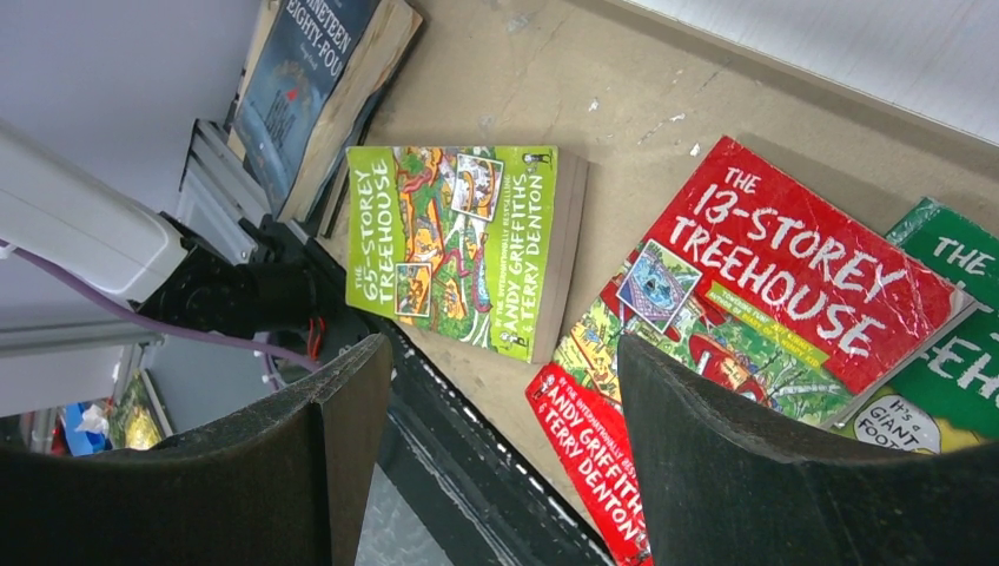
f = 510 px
(1) Suppose you drive the end effector forward by 20 cm. Would you still come up short of the red Treehouse book at (765, 289)?
Solution: No.
(2) Side offset from my fingertips to the red Treehouse book at (765, 289)? (Unit: cm) Leave out the unit. Count right as positive.
Solution: +11.8
